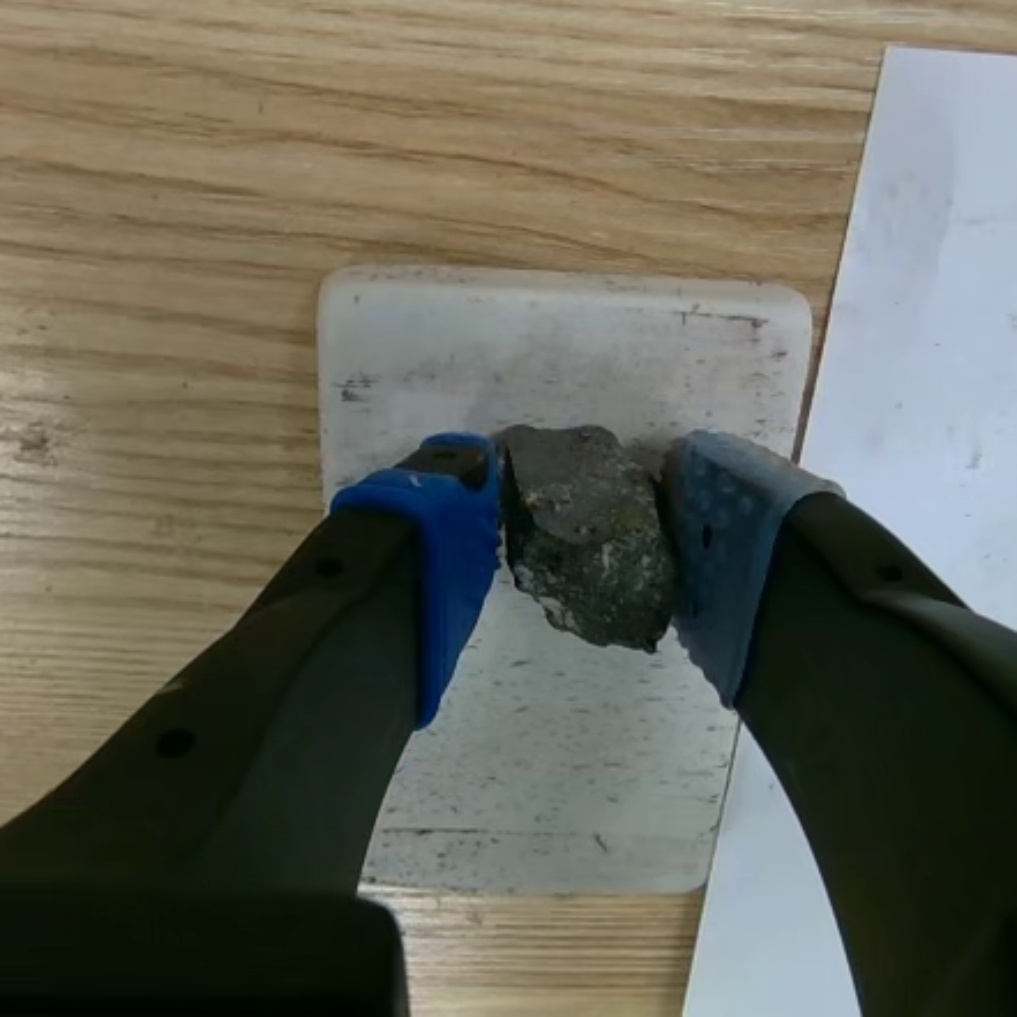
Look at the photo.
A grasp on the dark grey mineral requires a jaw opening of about 0.9 inches.
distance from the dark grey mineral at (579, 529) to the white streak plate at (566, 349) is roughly 1.0 inches
